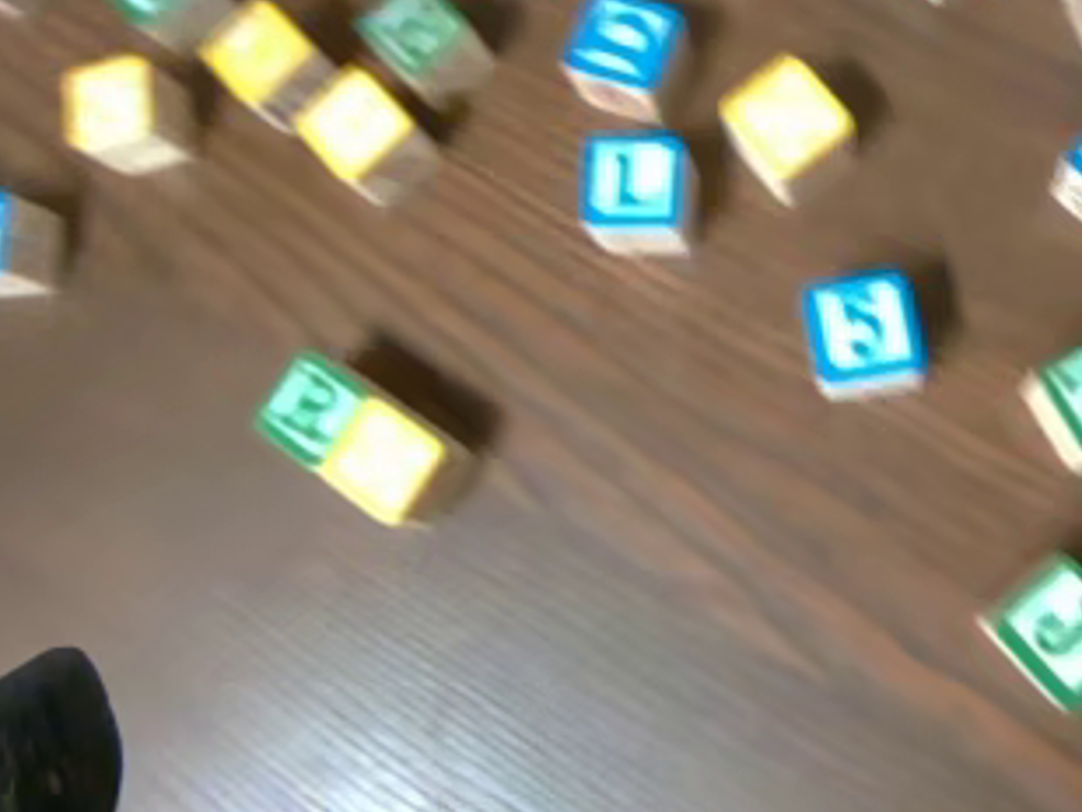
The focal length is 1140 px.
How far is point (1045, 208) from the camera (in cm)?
36.3
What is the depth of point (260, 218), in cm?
41.6
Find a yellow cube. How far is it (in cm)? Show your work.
Location: (789, 127)
Endpoints: (750, 78), (818, 163)
Size in the image = √((818 − 750)² + (163 − 78)²) = 109 px
Actual size ≈ 3.5 cm
Depth = focal length × actual size / size in the image = 1140 × 3.5 / 109 = 36.6 cm
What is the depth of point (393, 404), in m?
0.36
